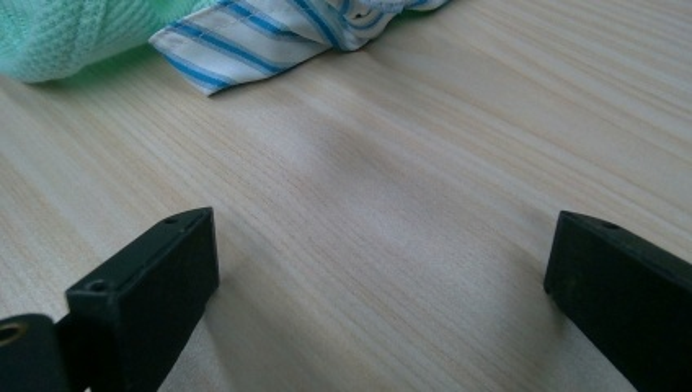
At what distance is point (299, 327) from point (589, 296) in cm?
6.8

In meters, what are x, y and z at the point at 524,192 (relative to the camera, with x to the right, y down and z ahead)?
(0.057, -0.002, 0.112)

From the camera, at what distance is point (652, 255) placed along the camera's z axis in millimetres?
64

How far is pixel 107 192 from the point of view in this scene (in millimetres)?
113

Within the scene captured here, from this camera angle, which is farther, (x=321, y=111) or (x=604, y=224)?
(x=321, y=111)

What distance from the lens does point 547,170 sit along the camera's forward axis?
11.5 cm

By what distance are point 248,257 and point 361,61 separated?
8.6cm

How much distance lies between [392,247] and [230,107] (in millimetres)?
77

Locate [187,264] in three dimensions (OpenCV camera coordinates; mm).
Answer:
(-30, 13, 68)

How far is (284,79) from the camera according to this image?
13.4 cm

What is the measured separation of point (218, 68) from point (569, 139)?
0.124 m

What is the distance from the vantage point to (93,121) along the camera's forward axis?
4.95 inches

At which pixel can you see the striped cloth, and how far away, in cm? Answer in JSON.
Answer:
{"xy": [245, 33], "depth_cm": 11.9}

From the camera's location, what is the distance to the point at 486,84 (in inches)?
5.20

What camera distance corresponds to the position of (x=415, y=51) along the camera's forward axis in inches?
5.51

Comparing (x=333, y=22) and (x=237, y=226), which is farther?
(x=333, y=22)

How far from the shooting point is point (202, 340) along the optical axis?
0.304 feet

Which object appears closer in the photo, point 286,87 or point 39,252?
point 39,252
